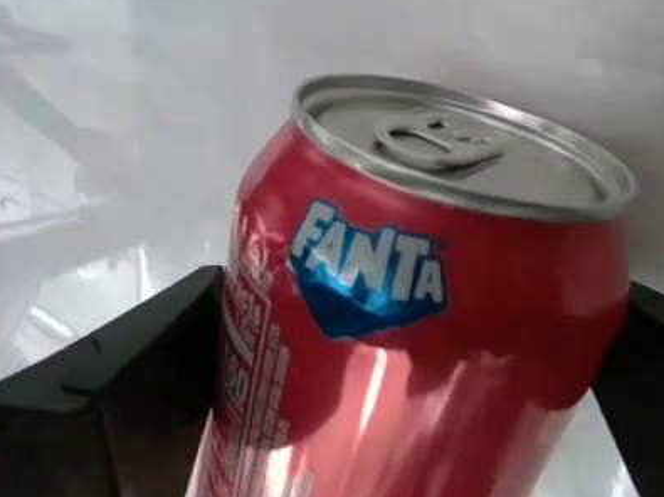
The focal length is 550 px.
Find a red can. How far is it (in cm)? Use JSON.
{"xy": [429, 277], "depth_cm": 6.4}
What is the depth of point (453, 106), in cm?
10.5
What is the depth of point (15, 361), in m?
0.292
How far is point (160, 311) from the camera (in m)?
0.079
